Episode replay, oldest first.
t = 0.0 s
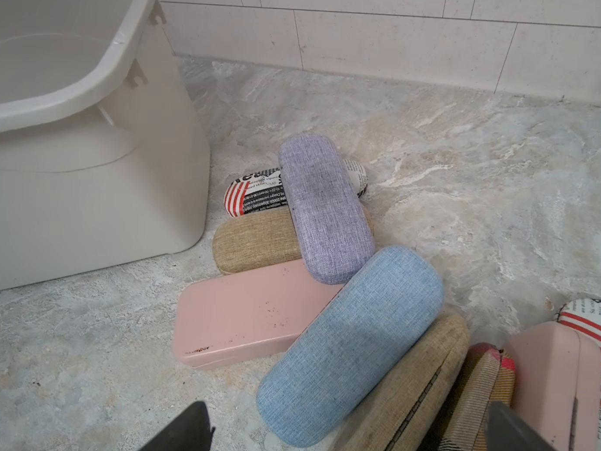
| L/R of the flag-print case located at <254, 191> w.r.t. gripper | left |
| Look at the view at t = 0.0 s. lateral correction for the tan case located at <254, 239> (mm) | left: 87 |
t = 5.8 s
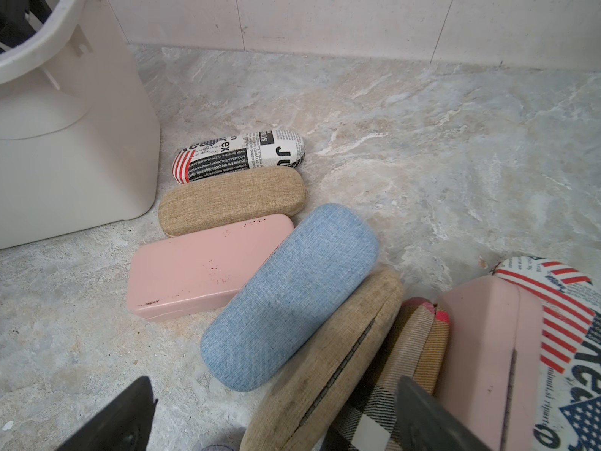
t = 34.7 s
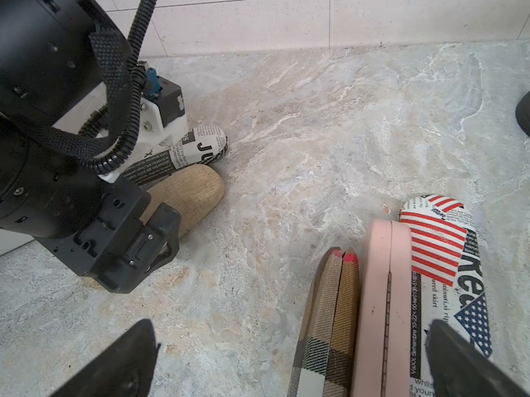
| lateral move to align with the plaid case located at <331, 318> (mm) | right: 29 |
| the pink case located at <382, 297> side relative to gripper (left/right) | right |
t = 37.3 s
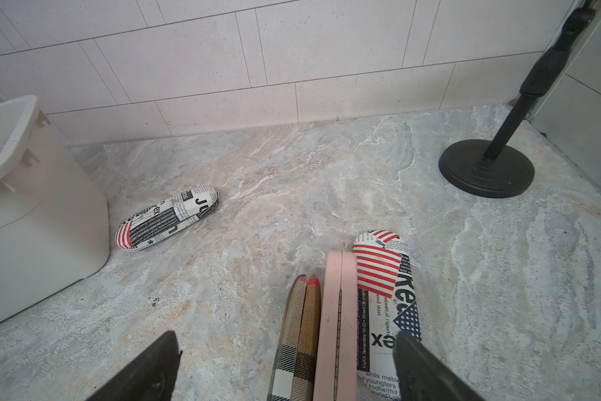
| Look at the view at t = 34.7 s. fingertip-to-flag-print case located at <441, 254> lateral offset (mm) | right: 126 |
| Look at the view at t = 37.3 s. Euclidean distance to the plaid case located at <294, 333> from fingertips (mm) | 113 |
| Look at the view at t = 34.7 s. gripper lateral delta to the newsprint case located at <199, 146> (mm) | left: 110 |
